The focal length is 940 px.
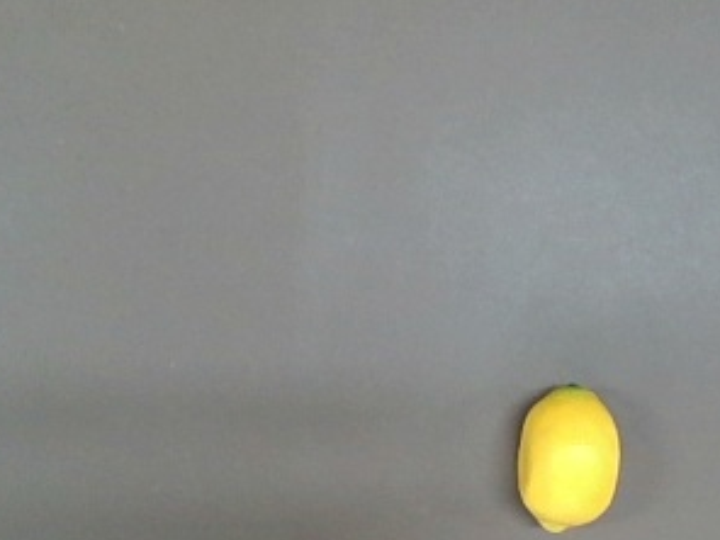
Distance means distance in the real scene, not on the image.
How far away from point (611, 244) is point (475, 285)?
0.092 m

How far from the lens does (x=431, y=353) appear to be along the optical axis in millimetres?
608

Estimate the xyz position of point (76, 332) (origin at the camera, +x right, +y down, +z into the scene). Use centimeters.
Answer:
(-18.0, 4.1, 63.0)

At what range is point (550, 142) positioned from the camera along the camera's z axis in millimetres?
602

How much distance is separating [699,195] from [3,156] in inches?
17.45

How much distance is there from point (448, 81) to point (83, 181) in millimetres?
240

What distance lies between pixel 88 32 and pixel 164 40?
0.047 metres

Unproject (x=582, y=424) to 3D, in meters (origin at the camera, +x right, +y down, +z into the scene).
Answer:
(0.133, 0.092, 0.549)

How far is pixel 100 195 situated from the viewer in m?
0.630

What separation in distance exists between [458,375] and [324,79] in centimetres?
20.6

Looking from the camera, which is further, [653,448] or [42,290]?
[42,290]

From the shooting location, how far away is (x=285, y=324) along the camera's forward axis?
0.617 meters

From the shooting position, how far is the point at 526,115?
60.4cm

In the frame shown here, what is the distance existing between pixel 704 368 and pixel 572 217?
0.429 feet

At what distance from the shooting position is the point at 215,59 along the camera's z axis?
0.624 metres

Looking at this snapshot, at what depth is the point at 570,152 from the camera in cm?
60.1

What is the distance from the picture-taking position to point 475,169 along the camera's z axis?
607 mm

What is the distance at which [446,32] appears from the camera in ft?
2.002

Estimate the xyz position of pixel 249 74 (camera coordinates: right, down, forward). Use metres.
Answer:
(-0.067, -0.122, 0.622)
